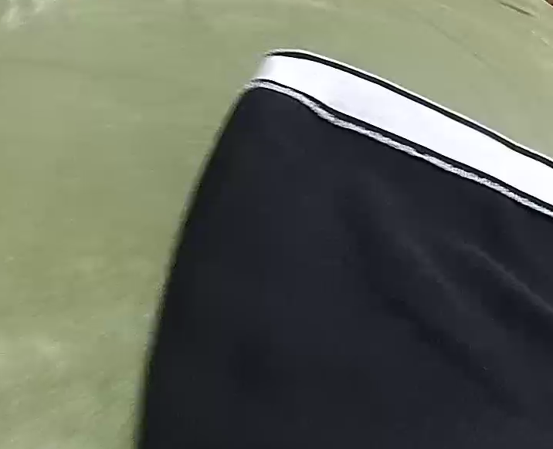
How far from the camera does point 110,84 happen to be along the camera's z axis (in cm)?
28.4

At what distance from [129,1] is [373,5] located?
273mm

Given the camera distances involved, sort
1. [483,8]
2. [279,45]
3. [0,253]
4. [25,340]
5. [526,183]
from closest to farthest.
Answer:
[25,340] → [0,253] → [526,183] → [279,45] → [483,8]

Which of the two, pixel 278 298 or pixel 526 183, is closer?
pixel 278 298

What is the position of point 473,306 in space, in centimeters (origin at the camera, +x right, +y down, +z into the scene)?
(8.3, 3.2, 18.7)

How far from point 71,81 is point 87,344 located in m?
0.19

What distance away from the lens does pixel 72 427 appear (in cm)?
13.8

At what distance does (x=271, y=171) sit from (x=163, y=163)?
0.06m

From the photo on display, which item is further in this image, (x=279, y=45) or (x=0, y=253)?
(x=279, y=45)

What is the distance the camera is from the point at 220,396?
14.9 centimetres

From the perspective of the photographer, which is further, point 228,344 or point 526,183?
point 526,183

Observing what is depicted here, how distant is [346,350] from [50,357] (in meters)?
0.11

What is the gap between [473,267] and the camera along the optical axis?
0.659 feet

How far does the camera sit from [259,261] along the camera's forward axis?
7.24 inches

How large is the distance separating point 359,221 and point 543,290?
9.9cm

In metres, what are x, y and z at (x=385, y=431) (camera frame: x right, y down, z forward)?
(0.037, 0.070, 0.147)

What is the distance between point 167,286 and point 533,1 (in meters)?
1.04

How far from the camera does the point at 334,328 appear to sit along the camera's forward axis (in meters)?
0.17

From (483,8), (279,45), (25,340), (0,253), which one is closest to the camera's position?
(25,340)

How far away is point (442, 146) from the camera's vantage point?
250 mm

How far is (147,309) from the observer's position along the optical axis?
177mm

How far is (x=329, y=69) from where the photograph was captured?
0.26m

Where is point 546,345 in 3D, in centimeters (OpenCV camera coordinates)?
(11.8, 4.8, 18.0)
